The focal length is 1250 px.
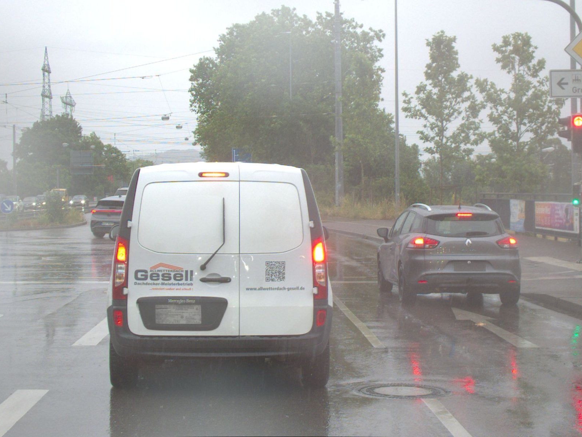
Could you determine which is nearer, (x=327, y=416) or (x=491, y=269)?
(x=327, y=416)

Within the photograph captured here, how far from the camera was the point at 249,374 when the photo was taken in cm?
944

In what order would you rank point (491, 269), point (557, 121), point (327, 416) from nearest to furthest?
1. point (327, 416)
2. point (491, 269)
3. point (557, 121)

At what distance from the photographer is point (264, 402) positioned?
9392mm

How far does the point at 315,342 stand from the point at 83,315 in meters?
1.76

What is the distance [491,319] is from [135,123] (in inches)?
363

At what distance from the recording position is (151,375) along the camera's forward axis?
9.39 m

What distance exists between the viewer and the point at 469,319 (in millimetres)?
17524

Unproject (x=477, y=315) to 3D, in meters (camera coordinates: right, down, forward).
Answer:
(2.64, 1.36, 17.72)

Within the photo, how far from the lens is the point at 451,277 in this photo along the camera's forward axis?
17465 mm

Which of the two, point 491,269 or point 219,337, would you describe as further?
point 491,269

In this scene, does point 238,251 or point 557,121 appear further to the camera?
point 557,121

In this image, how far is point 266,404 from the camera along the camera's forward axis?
9.43m

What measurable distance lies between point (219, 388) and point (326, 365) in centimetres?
84

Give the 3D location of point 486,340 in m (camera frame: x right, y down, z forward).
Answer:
(2.73, 1.69, 17.46)

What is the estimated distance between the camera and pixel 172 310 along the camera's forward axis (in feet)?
30.7

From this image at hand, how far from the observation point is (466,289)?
17841mm

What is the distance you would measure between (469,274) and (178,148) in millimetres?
8780

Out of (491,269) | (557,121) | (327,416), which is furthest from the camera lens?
(557,121)

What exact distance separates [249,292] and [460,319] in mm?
8583

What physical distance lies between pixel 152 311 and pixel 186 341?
34 cm

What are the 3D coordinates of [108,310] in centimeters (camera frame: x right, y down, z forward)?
(-136, 69, 930)

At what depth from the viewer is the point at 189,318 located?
935 cm
